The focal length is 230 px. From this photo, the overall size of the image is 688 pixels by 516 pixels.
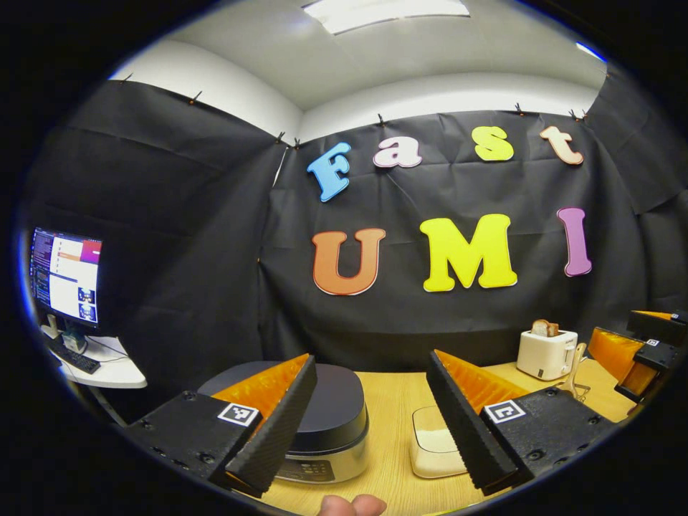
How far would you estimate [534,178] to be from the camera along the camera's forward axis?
1.911 ft

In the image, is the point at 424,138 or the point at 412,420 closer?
the point at 412,420

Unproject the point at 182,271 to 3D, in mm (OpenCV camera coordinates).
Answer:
(-663, 60, 756)

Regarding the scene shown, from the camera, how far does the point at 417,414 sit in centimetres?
39.6

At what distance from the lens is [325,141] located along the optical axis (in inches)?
45.47

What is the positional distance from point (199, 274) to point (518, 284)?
120.0 cm

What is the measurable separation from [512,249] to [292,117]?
2224 millimetres

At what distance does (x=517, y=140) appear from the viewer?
0.63 metres

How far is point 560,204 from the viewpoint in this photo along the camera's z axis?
51.6 centimetres

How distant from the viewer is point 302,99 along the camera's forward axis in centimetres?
176.1

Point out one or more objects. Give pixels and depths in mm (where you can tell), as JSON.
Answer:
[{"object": "toaster", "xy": [547, 352], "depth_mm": 368}, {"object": "desk", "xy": [390, 401], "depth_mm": 488}, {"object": "monitor", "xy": [66, 276]}, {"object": "rice cooker", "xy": [337, 416]}]

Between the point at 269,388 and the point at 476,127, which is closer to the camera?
the point at 269,388

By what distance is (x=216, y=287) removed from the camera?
875mm

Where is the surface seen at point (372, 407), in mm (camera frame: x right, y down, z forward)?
(57, 437, 467)

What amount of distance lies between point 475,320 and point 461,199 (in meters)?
0.49

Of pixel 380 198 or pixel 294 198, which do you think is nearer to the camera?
pixel 380 198

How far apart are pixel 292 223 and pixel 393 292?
0.62m

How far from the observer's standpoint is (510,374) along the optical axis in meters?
0.48
